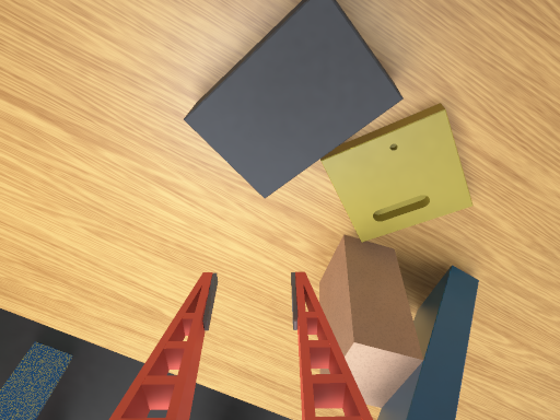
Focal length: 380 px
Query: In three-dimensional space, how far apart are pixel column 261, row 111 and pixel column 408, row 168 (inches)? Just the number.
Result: 4.1
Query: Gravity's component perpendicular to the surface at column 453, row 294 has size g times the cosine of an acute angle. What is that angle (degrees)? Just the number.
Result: 90
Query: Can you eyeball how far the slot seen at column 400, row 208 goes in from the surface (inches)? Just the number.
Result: 0.3
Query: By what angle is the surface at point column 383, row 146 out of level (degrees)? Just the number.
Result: 0
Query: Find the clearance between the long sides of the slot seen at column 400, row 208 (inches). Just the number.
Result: 0.4
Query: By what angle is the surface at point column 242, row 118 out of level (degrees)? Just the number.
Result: 0
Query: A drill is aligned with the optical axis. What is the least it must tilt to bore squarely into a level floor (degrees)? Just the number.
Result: 35
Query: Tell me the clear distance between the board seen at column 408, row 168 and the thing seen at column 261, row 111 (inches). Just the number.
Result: 0.4
